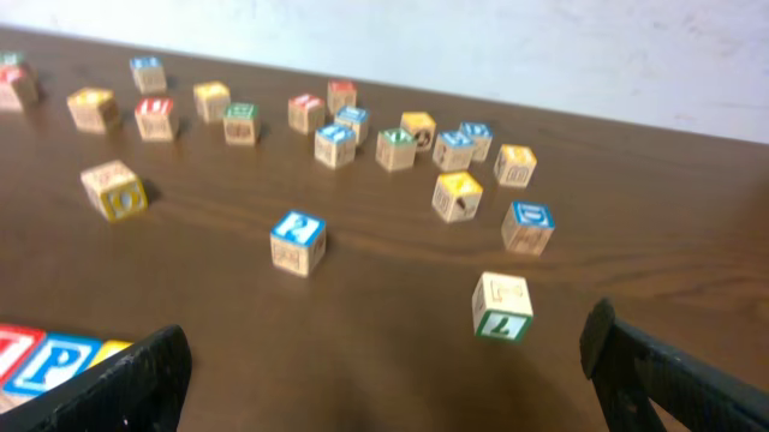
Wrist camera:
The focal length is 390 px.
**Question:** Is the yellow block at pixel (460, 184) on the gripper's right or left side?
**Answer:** Right.

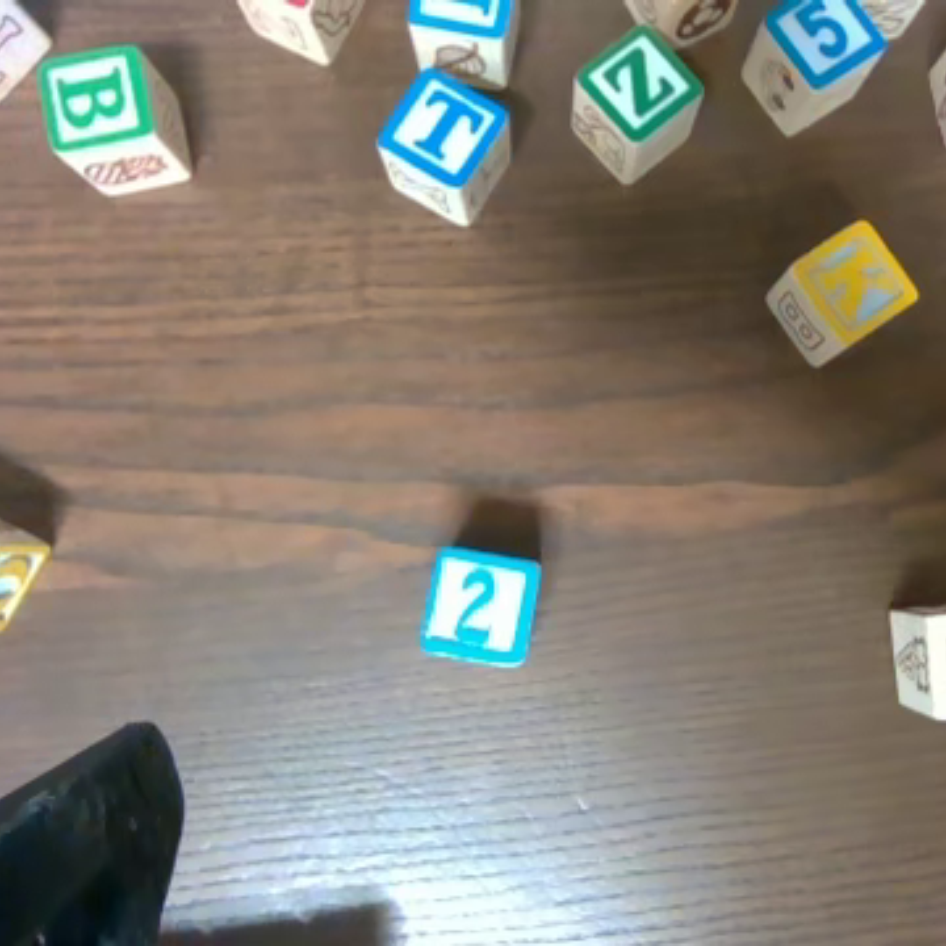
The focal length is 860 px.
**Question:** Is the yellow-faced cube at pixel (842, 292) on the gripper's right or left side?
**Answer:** Right.

